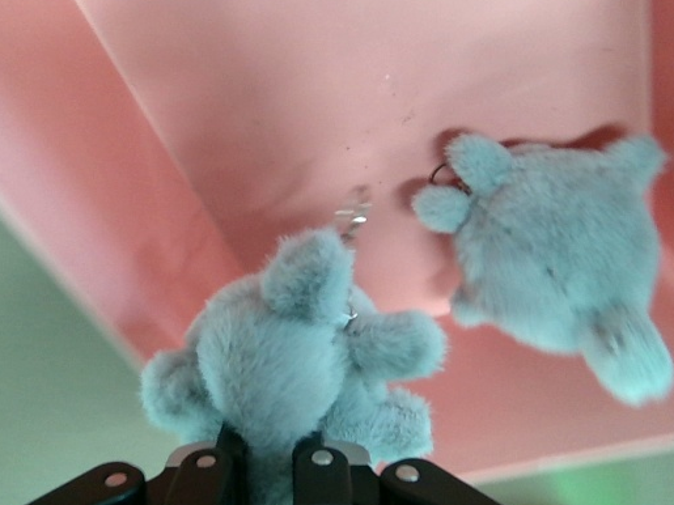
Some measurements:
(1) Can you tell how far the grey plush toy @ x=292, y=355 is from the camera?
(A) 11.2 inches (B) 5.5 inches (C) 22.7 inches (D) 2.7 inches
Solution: (B)
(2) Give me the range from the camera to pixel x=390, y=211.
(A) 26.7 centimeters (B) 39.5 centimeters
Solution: (A)
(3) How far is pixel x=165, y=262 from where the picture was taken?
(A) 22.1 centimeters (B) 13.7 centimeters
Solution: (A)
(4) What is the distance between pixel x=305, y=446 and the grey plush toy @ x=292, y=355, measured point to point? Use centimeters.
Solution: 2.4 centimeters
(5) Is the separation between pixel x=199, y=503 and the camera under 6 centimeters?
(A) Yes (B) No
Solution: (B)
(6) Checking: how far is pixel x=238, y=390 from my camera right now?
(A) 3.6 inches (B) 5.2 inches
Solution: (B)
